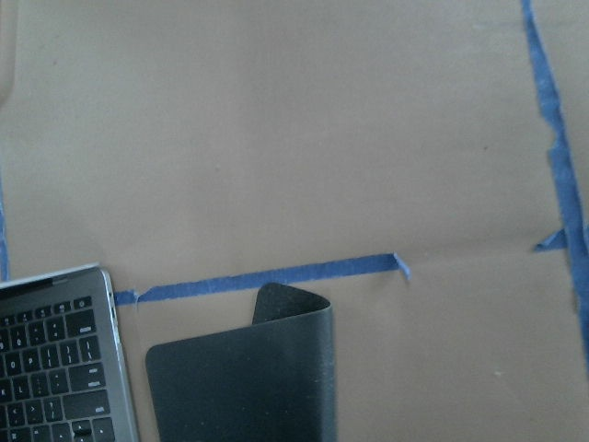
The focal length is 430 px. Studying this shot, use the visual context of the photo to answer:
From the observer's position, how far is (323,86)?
0.257 metres

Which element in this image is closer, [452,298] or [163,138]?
[452,298]

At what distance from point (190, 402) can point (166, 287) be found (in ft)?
0.251

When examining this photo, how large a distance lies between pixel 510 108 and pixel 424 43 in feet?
0.193

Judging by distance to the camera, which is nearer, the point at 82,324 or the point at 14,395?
the point at 82,324

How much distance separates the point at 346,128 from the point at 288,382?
0.154 metres

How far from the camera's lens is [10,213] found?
0.339 metres

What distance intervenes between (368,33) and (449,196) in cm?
10.6

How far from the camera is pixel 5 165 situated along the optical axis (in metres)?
0.342

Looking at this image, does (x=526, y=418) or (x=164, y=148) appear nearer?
(x=526, y=418)

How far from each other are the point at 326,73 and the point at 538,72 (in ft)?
0.375

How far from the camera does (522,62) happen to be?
8.73 inches

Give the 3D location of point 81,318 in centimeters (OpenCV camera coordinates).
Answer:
(-15.1, 7.0, 30.1)

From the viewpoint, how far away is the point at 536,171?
218mm

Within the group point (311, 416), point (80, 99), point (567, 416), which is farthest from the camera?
point (80, 99)

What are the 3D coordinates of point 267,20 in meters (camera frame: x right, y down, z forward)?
(-0.018, -0.126, 0.270)

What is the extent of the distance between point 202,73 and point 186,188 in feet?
0.255

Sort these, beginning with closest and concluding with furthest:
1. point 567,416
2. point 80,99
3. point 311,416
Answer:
point 567,416, point 311,416, point 80,99

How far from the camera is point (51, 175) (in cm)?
32.6

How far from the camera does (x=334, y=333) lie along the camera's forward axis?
250 millimetres

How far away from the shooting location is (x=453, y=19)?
0.766 feet

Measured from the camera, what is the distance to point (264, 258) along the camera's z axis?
0.872 feet

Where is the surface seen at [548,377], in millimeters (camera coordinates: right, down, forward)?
(127, 79, 213)
